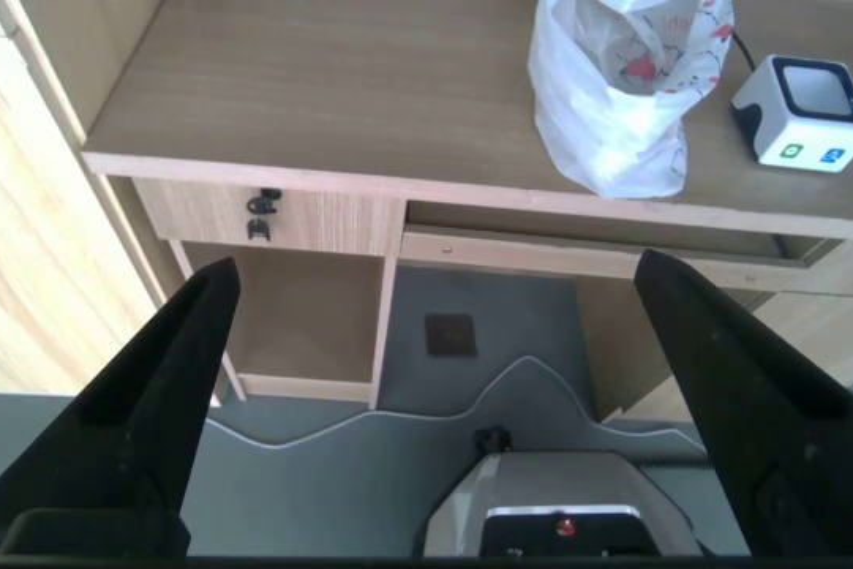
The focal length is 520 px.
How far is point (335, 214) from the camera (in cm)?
58.0
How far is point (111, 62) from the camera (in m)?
0.55
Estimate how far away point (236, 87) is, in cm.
57.1
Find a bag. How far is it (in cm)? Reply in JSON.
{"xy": [627, 54], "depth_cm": 65.4}
